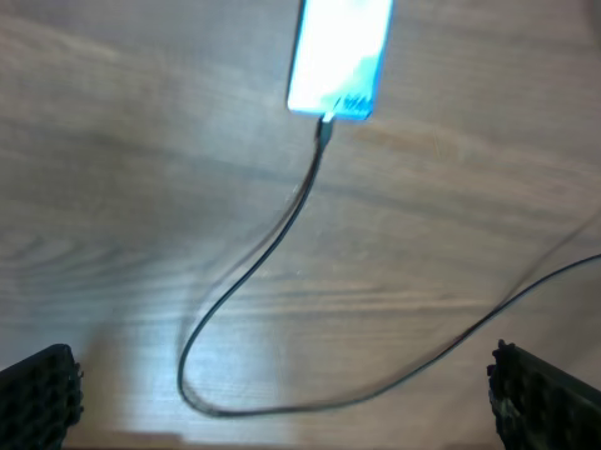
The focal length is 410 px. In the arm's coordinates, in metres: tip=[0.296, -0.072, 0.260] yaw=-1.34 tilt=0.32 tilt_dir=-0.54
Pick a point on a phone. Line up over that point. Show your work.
Phone: pixel (343, 24)
Going straight down, the gripper lands at: (203, 194)
Offset right in the image ≈ 0.116 m
Offset up in the image ≈ 0.140 m
Image right, in the arm's axes = (cos(yaw), sin(yaw)) = (cos(-1.34), sin(-1.34)) = (0.229, -0.973)
Image up, in the arm's axes = (-sin(yaw), cos(yaw)) = (0.973, 0.229)
Move = offset right × image right + offset up × image up = 0.116 × (0.229, -0.973) + 0.140 × (0.973, 0.229) = (0.163, -0.081) m
Target = tip + move = (0.296, -0.072) + (0.163, -0.081) = (0.459, -0.153) m
Distance to move = √(0.163² + (-0.081)²) = 0.182 m
Lined up already (within 0.02 m)? 0.182 ≥ 0.02, so no
